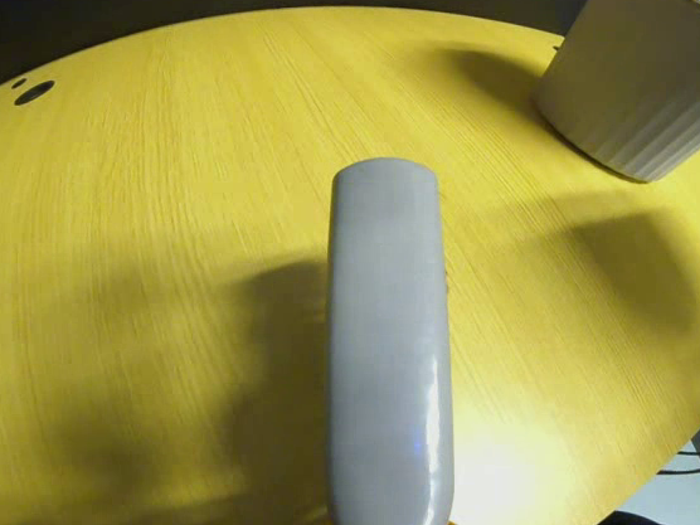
Query: Nearer to camera: the surface at (358, 142), or the surface at (369, 436)? Reply in plain English.
Result: The surface at (369, 436) is nearer the lens.
Query: Nearer to camera: the surface at (472, 375), or the surface at (403, 277)? Reply in plain English.
Result: The surface at (403, 277) is nearer the lens.
Query: Nearer to camera: the surface at (84, 474), or the broom at (392, 359)? Reply in plain English.
Result: The broom at (392, 359) is nearer the lens.
Query: Is the surface at (163, 519) out past 6 centimetres from the camera? Return a boolean.
Result: true
Query: Between the surface at (369, 436) and the broom at (392, 359), what's the distance? Answer in centimetres. Reply in plain English.
Result: Looks like 2.3 centimetres.
Query: How far do you reckon the surface at (403, 277) is from the surface at (84, 474)? Answer in centimetres. Reply in plain English.
Result: Approximately 19.6 centimetres.
Query: Kindly provide the distance between the surface at (472, 375) and the surface at (358, 142). Answer in centimetres. Reply in plain English.
Result: It's about 20.4 centimetres.
